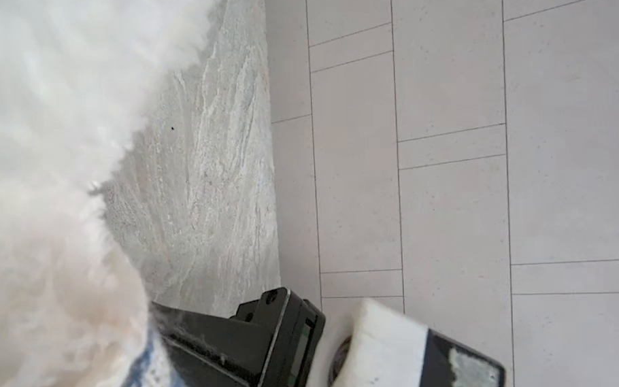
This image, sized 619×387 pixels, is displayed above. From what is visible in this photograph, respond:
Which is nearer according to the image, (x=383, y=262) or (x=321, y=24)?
(x=383, y=262)

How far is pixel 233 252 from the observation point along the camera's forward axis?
55.8cm

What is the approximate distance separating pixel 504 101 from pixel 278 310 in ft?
1.948

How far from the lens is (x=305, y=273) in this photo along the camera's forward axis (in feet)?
2.515

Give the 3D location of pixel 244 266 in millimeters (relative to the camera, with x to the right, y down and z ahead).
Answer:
(-86, 89, 582)

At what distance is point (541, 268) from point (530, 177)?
113 millimetres

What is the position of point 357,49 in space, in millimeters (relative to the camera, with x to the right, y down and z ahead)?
(59, -195, 770)

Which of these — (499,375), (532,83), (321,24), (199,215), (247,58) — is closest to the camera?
(499,375)

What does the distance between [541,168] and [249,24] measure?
1.387 ft

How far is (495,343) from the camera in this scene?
691mm

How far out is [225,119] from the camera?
1.869 ft

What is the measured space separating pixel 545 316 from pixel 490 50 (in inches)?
13.30

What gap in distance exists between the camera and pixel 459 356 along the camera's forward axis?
13.6cm

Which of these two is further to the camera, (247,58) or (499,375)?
(247,58)

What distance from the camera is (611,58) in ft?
2.259

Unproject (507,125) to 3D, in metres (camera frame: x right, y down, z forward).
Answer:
(0.247, -0.074, 0.712)

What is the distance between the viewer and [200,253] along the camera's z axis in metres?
0.476

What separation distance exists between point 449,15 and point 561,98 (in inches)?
6.93

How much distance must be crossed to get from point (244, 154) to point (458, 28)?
0.339m

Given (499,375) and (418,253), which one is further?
(418,253)

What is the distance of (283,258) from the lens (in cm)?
77.6

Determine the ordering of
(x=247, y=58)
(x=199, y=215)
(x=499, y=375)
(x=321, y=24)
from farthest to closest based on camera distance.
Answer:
(x=321, y=24)
(x=247, y=58)
(x=199, y=215)
(x=499, y=375)

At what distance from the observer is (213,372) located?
0.546 feet
